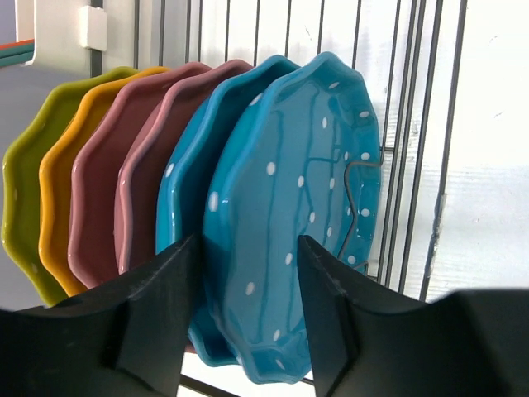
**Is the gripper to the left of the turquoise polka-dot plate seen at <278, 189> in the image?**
yes

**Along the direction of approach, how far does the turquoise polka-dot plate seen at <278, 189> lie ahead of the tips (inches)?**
1.1

